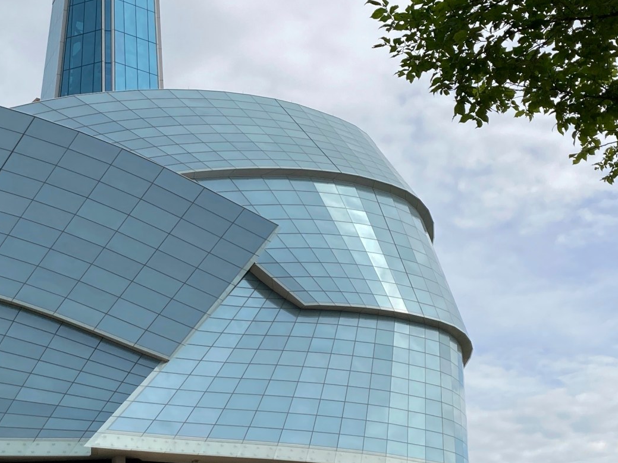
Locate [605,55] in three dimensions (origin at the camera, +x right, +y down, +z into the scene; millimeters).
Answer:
(2535, -1508, 8959)

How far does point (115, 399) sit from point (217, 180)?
11004 millimetres

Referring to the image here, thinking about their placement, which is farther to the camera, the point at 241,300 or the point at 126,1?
the point at 126,1

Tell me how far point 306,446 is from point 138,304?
7.71 metres

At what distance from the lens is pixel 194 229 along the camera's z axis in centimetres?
3680

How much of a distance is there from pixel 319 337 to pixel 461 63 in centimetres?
2784

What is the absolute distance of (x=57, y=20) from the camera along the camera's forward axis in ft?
251

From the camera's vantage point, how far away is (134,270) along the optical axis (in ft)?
117

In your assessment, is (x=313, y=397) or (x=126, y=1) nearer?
(x=313, y=397)

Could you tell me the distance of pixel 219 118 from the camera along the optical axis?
43.5 m

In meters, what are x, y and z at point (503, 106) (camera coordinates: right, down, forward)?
(1.79, -1.16, 9.55)

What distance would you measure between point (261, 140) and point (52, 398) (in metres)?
15.5

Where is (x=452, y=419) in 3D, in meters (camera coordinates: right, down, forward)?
(5.44, 7.23, 38.74)

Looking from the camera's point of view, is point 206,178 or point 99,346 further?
point 206,178

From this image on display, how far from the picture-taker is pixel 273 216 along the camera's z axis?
129ft

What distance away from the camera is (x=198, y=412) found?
108 ft

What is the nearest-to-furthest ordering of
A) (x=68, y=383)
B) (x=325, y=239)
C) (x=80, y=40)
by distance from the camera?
(x=68, y=383) → (x=325, y=239) → (x=80, y=40)

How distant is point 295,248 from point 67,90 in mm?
39739

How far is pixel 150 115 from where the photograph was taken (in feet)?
140

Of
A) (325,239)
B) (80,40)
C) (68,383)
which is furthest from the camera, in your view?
(80,40)

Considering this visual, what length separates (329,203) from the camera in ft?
135

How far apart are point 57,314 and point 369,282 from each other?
12.0m

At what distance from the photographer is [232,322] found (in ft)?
119
